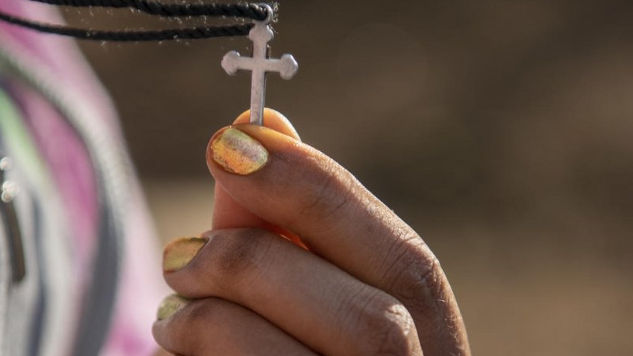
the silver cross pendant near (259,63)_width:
1.5 cm
